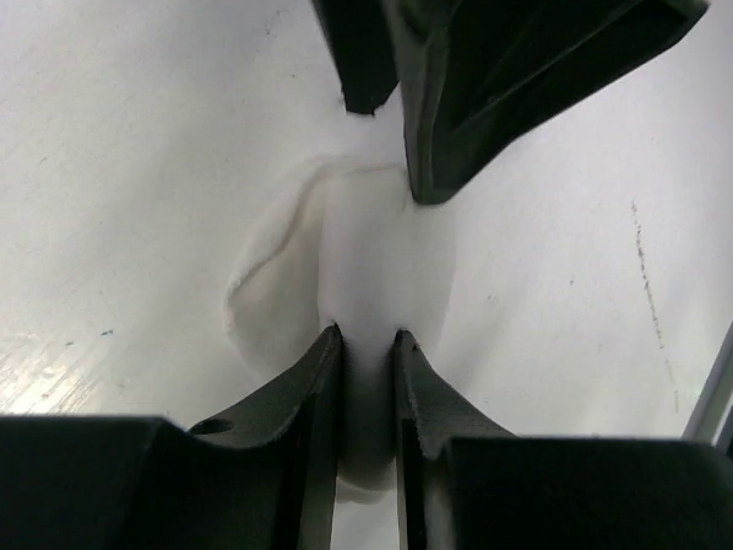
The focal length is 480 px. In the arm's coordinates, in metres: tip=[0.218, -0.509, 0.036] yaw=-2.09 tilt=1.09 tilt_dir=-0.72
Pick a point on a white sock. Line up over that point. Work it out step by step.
White sock: at (368, 249)
Where the gripper would land: (371, 340)
Offset right in the picture ≈ -0.005 m
Offset up in the picture ≈ 0.026 m
Picture right, in the arm's axes = (cos(yaw), sin(yaw)) = (cos(-2.09), sin(-2.09)) = (-0.496, -0.868)
Picture up, in the arm's axes = (-sin(yaw), cos(yaw)) = (0.868, -0.496)
Move = offset right × picture right + offset up × picture up = -0.005 × (-0.496, -0.868) + 0.026 × (0.868, -0.496) = (0.025, -0.009) m
Target = tip + move = (0.218, -0.509) + (0.025, -0.009) = (0.243, -0.518) m
Distance to move = √(0.025² + (-0.009)²) = 0.027 m
Already lined up (within 0.02 m)? 0.027 ≥ 0.02, so no
